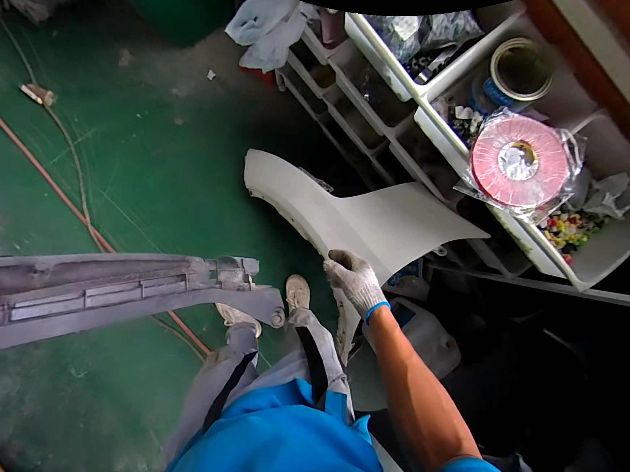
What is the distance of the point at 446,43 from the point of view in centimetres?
60.2

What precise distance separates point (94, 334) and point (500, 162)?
1.633 metres

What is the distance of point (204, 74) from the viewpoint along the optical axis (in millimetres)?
1242

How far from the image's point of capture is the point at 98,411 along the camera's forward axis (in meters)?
1.251

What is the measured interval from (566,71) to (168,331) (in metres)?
1.606

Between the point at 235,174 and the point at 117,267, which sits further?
the point at 235,174

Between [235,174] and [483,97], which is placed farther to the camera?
[235,174]

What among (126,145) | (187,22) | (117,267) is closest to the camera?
(117,267)

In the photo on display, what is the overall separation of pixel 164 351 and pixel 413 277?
1207 millimetres

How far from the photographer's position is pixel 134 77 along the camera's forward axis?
1.241 m

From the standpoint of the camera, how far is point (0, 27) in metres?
1.208

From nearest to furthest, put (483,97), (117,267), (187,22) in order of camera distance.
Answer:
(117,267) < (483,97) < (187,22)

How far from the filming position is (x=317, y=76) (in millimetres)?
937

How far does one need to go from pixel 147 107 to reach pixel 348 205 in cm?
106.3

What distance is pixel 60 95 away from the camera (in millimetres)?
1233

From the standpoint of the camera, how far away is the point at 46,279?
315 millimetres

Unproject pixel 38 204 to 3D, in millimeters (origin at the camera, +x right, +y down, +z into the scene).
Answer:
(-1240, -144, 1236)

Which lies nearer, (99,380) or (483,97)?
(483,97)

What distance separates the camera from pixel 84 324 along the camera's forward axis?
318 millimetres

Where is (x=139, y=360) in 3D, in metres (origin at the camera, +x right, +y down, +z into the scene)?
(-0.815, 0.578, 1.278)

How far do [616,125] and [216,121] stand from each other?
1336 mm

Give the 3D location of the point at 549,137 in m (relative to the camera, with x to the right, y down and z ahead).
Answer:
(0.465, -0.196, 0.547)

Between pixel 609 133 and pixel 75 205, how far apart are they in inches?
70.81
